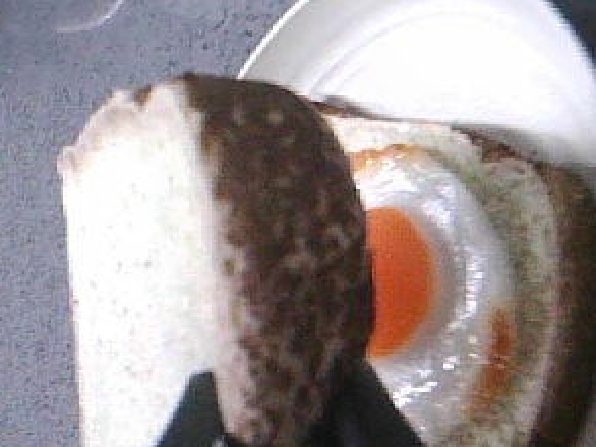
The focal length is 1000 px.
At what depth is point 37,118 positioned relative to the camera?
23.57 inches

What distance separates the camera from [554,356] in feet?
0.725

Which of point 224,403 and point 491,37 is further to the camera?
point 491,37

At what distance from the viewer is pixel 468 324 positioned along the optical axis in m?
0.238

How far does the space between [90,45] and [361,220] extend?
1.555 feet

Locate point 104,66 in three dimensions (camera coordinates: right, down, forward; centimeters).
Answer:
(-10.3, -8.4, 53.0)

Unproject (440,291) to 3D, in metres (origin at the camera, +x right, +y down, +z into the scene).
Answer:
(0.035, 0.016, 0.245)

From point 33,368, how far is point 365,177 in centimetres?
30.4

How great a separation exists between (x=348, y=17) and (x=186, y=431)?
9.44 inches

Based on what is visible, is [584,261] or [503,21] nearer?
[584,261]

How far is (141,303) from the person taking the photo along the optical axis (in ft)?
0.449

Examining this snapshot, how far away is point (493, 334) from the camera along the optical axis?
0.764 feet

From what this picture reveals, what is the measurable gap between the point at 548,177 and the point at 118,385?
0.414 ft

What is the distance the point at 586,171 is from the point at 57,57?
1.395ft

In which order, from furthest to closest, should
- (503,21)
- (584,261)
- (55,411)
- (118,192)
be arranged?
(55,411) > (503,21) > (584,261) > (118,192)

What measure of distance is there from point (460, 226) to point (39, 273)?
13.71 inches

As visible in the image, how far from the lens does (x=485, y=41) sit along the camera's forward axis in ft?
0.917

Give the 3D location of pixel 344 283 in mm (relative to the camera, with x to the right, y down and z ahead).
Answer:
(5, 6, 102)

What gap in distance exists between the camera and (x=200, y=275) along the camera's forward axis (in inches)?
4.05

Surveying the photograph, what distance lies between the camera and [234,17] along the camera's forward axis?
0.420m

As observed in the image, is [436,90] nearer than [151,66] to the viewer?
Yes

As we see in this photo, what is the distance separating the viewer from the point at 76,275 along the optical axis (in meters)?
0.157

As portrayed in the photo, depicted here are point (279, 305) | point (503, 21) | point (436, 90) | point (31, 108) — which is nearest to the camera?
point (279, 305)
